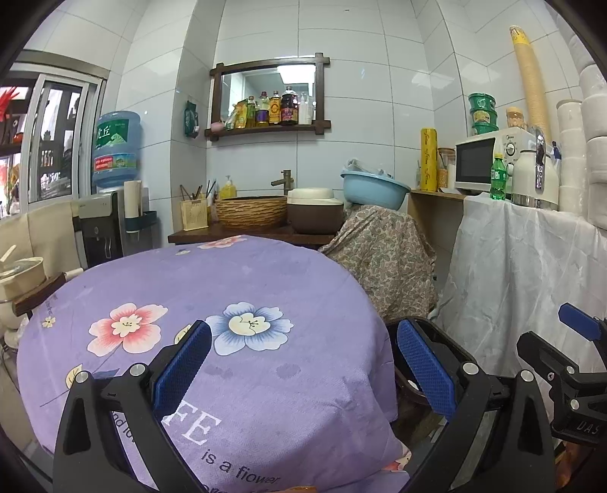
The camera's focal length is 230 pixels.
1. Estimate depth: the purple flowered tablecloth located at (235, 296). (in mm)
424 millimetres
